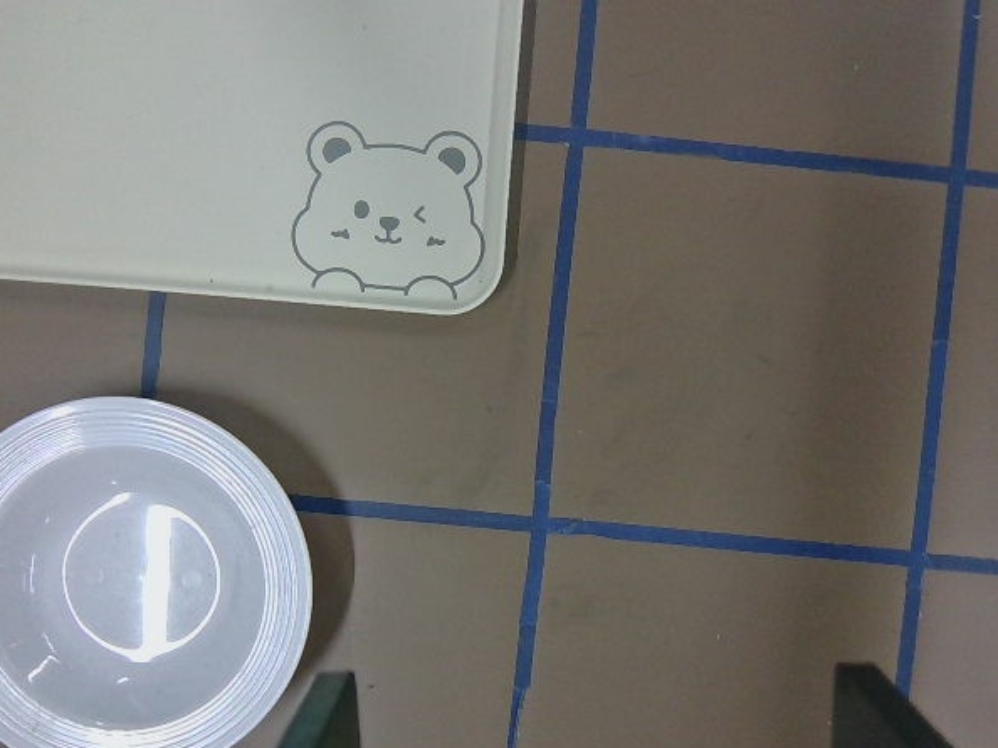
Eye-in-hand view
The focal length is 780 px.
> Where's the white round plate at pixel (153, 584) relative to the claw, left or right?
From what I can see, left.
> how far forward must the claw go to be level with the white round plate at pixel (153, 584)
About 310 mm, forward only.
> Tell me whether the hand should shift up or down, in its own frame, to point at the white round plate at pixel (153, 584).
Move down.
